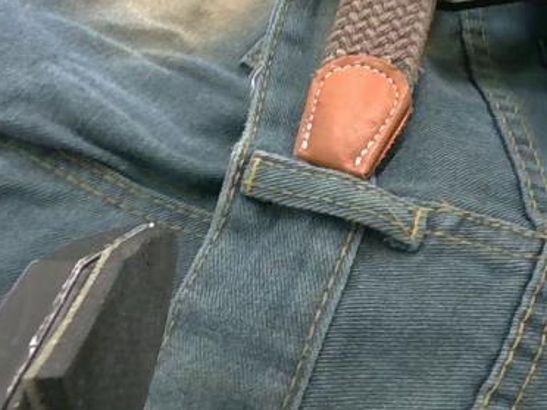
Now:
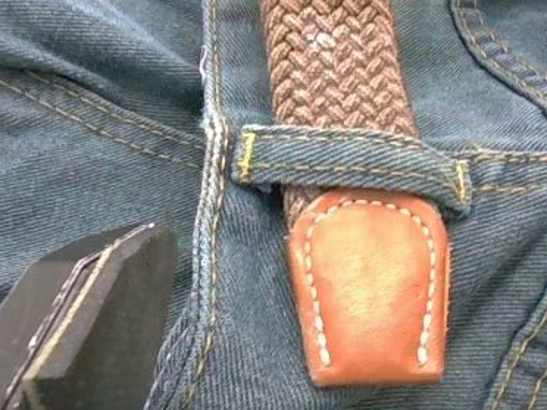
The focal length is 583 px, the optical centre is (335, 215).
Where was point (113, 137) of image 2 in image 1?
[131, 210]
